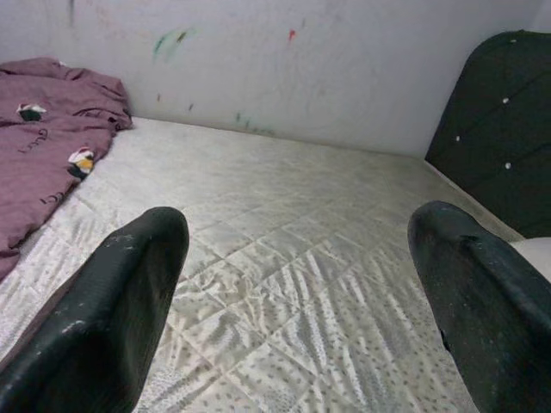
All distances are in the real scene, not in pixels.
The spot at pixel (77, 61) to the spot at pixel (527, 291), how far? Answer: approx. 1426 millimetres
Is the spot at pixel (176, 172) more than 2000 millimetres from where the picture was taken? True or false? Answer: false
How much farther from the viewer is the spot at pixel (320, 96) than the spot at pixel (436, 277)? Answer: approx. 1266 millimetres
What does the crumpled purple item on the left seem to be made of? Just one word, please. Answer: Fabric
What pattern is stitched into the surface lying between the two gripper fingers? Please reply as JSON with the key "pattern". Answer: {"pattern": "diamond quilting"}
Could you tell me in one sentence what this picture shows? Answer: Two dark gripper fingers reach over a bed with a shiny, pale quilted cover, with a crumpled purple cloth on the left, a dark padded panel on the right and a marked wall behind.
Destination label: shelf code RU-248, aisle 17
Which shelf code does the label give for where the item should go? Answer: The label gives the shelf code RU-248.
